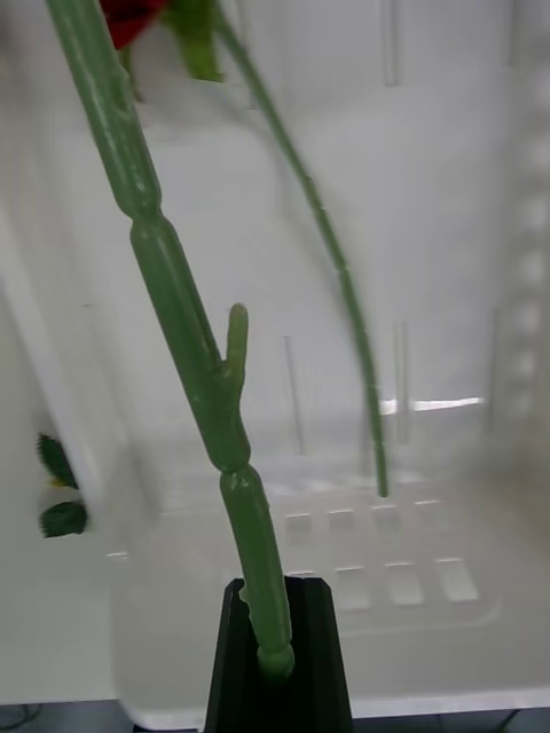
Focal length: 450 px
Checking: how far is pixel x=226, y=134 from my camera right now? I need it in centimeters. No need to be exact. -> 19 centimeters
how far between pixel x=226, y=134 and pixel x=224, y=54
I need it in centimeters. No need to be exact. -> 3 centimeters
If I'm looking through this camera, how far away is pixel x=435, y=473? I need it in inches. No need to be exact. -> 10 inches
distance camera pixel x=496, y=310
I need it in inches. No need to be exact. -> 9 inches
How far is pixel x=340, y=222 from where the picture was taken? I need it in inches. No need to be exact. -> 8 inches
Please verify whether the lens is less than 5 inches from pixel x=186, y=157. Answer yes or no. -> No
